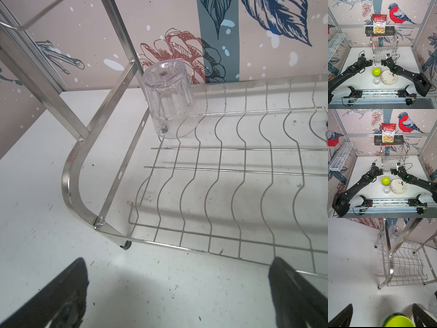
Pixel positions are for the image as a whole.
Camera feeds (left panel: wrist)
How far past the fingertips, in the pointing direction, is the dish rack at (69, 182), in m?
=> 0.100 m
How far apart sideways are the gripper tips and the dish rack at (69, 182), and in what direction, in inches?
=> Left by 4.4 in
